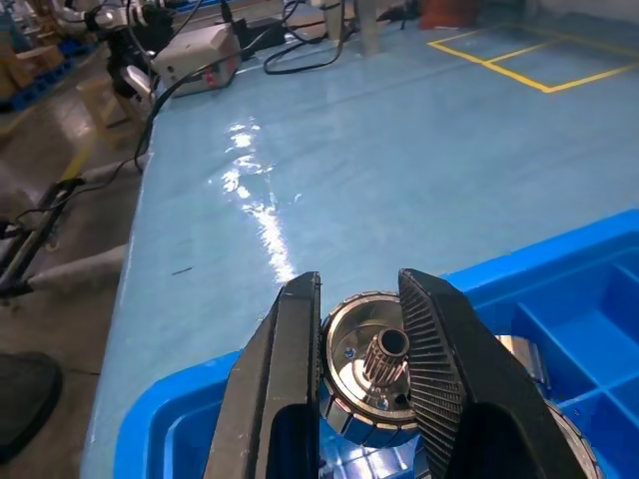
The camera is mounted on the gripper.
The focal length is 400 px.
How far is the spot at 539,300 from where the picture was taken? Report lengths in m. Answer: 0.189 m
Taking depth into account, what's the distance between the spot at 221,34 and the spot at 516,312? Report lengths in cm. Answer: 69.4 cm
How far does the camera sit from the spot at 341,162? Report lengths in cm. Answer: 42.1 cm
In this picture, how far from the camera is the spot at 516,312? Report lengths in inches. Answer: 7.4 in
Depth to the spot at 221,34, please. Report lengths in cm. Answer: 69.0 cm
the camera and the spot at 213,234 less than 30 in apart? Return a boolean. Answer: True
